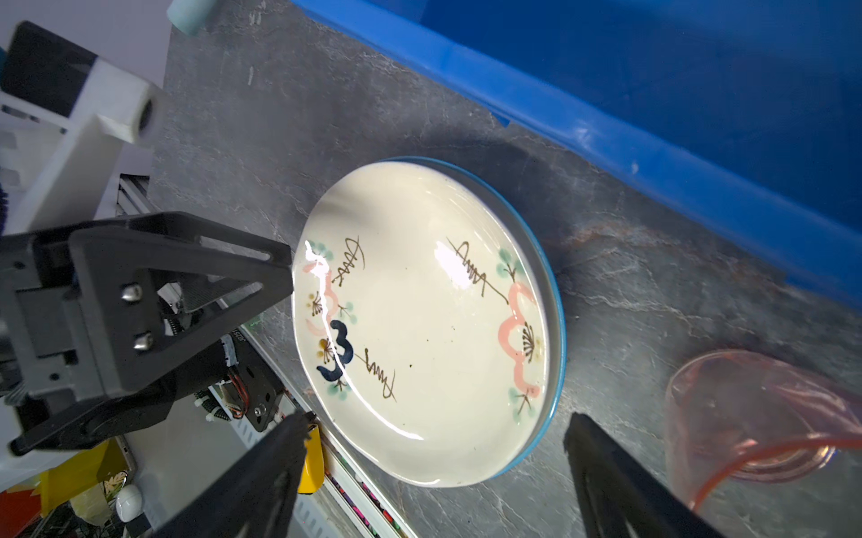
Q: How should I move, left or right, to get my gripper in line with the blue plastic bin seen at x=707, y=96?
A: right
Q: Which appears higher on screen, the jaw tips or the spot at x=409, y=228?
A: the spot at x=409, y=228
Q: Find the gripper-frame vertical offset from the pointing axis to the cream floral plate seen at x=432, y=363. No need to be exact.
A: down: 6 centimeters
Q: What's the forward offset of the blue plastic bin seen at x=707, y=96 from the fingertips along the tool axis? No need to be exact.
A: 10 centimeters
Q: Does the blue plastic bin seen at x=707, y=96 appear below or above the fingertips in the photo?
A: above
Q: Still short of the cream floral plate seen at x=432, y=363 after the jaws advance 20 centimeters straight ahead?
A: no
